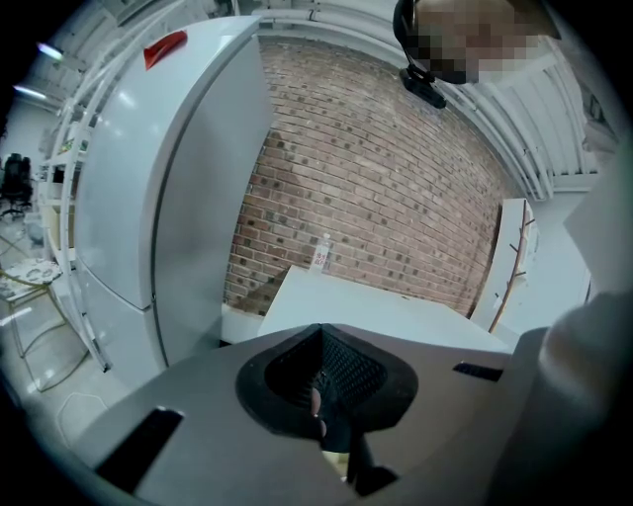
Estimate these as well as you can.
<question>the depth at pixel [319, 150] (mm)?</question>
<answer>740mm</answer>
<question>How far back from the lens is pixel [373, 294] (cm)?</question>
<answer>76.7cm</answer>
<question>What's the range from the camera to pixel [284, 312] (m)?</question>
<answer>0.370m</answer>
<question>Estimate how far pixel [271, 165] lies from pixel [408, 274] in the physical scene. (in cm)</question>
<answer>107.9cm</answer>
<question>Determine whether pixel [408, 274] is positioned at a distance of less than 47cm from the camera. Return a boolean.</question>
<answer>false</answer>
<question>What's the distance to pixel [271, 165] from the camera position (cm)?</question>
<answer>73.1cm</answer>
